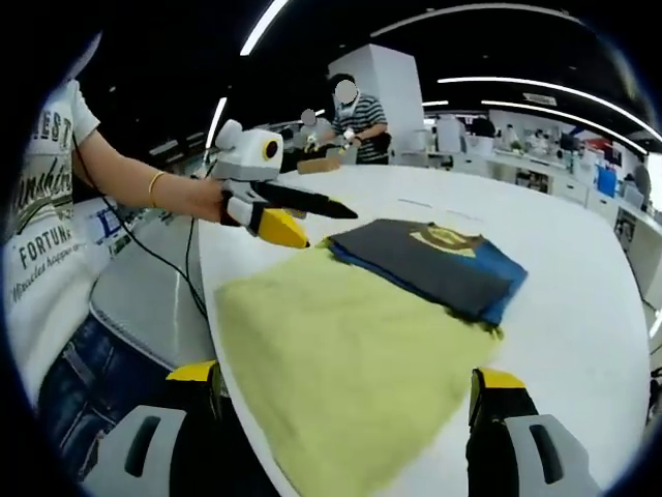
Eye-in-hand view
the yellow-green cloth at (341, 362) depth (from camera): 20.2 cm
distance from camera to the garment at (424, 264): 31.5 cm
the spot at pixel (431, 170) depth from viewpoint: 102.8 cm
the spot at pixel (415, 234) z distance from camera: 40.6 cm
foreground pick, the spot at pixel (172, 378) vs the spot at pixel (267, 357): the spot at pixel (172, 378)
